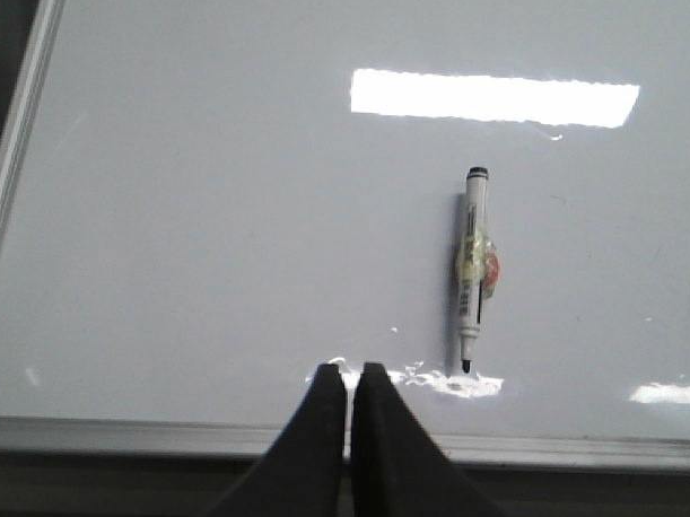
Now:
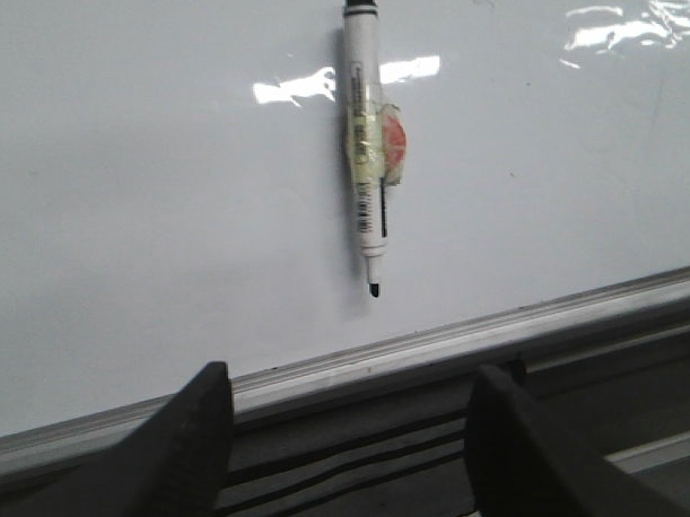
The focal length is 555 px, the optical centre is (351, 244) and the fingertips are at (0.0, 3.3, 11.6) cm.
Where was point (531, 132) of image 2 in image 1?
[593, 289]
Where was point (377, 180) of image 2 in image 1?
[478, 280]
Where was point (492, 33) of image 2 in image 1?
[565, 218]
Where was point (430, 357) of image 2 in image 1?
[503, 457]
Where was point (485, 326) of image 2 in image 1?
[552, 444]
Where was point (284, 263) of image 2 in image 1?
[396, 338]
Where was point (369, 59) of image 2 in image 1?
[482, 202]
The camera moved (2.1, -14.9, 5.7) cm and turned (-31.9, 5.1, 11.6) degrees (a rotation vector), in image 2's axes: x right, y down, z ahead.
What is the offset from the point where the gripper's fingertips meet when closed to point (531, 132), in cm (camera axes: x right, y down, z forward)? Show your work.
In image 1: (593, 289)
Lens distortion: small
Without the rotation = (593, 289) rotated by (31.9, -5.1, -11.6) degrees = (536, -89)
Parallax in y = -89 - 132 = -221 px
Pixels from centre = -89 - 244 = -333 px
Depth = (focal length * move down - pixels from centre * move ahead) / parallax = (555 * (-14.9) - (-333) * 5.7) / (-221) = (-8269.5 - (-1898.1)) / (-221) = -6371.4 / (-221) = 28.8 cm
Right of the camera = (x - centre x) * depth / focal length = (531 - 351) * 28.8 / 555 = 9.3 cm
Down from the camera = (y - centre y) * depth / focal length = (132 - 244) * 28.8 / 555 = -5.8 cm
From the fingertips = (right, down, depth) - fingertips = (9.3, -5.8, 28.8) - (0.0, 3.3, 11.6) = (9.3, -9.1, 17.2) cm
Would the fingertips close on that exact spot? no
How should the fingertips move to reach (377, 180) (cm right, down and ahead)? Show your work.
In image 1: (478, 280)
Lens distortion: small
Without the rotation = (478, 280) rotated by (31.9, -5.1, -11.6) degrees = (411, -75)
Parallax in y = -75 - 180 = -255 px
Pixels from centre = -75 - 244 = -319 px
Depth = (focal length * move down - pixels from centre * move ahead) / parallax = (555 * (-14.9) - (-319) * 5.7) / (-255) = (-8269.5 - (-1818.3)) / (-255) = -6451.2 / (-255) = 25.3 cm
Right of the camera = (x - centre x) * depth / focal length = (377 - 351) * 25.3 / 555 = 1.2 cm
Down from the camera = (y - centre y) * depth / focal length = (180 - 244) * 25.3 / 555 = -2.9 cm
From the fingertips = (right, down, depth) - fingertips = (1.2, -2.9, 25.3) - (0.0, 3.3, 11.6) = (1.2, -6.2, 13.7) cm
Would the fingertips close on that exact spot? no
